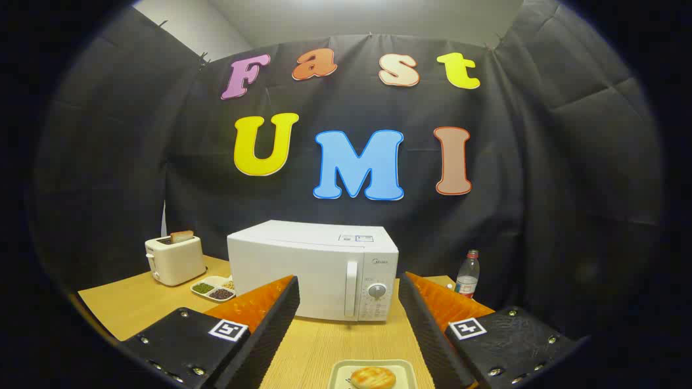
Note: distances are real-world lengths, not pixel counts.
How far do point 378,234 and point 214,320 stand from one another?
20.58 inches

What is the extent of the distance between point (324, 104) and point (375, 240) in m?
0.664

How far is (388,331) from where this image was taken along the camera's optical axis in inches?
15.81

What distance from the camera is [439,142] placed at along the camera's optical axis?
2.425ft

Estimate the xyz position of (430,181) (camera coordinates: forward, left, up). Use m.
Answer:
(0.738, -0.304, 0.056)

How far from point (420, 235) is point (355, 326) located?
439 mm

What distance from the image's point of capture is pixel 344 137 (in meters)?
0.799

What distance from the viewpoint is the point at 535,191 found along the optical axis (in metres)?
0.549

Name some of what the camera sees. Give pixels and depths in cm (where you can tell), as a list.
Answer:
- white box-shaped microwave (314, 270): 42.3 cm
- round golden bun (374, 378)
- cream toaster (176, 260): 50.4 cm
- wooden table (120, 303)
- clear plastic bottle (467, 274)

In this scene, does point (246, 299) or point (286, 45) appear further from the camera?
point (286, 45)

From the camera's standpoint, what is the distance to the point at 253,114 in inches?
34.05

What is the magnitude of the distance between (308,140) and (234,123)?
40.7 centimetres

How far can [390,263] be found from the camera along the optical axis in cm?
41.3

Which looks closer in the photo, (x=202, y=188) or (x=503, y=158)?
(x=503, y=158)

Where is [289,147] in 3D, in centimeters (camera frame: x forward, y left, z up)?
(83.2, 22.9, 21.7)

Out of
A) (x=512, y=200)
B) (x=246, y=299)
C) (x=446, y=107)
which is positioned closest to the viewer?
(x=246, y=299)

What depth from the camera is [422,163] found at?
74.6 cm

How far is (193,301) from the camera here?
438mm
